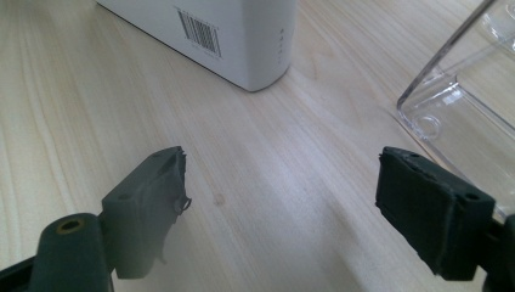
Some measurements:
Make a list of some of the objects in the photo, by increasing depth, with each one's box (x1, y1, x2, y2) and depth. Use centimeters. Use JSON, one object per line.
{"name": "white box", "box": [97, 0, 296, 91], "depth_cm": 12.8}
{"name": "clear plastic holder", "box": [397, 0, 515, 220], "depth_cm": 15.4}

